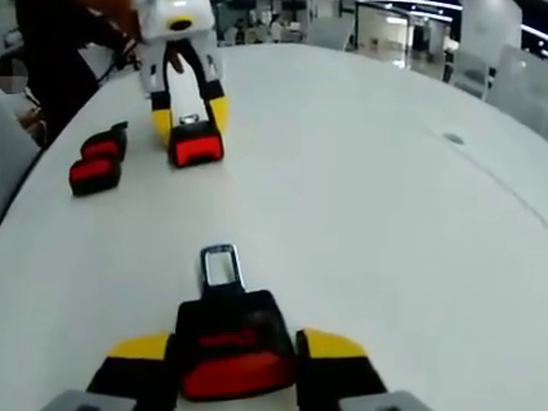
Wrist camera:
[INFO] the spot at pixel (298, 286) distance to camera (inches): 6.1
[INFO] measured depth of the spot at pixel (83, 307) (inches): 5.0
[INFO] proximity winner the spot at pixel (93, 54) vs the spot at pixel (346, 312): spot at pixel (346, 312)
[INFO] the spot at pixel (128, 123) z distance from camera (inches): 15.2
